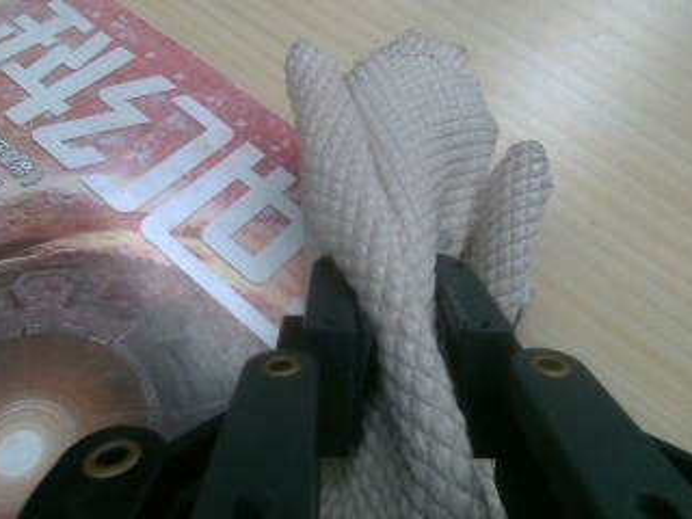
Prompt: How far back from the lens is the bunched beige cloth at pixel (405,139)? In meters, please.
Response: approx. 0.096 meters

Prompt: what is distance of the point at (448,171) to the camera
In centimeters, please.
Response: approx. 10.1 centimeters

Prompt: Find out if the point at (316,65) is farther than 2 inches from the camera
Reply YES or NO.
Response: YES

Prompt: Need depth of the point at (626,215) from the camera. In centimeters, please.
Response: approx. 15.1 centimeters

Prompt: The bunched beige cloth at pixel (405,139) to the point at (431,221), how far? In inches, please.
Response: approx. 0.7 inches

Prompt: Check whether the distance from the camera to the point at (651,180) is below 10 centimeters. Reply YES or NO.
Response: NO

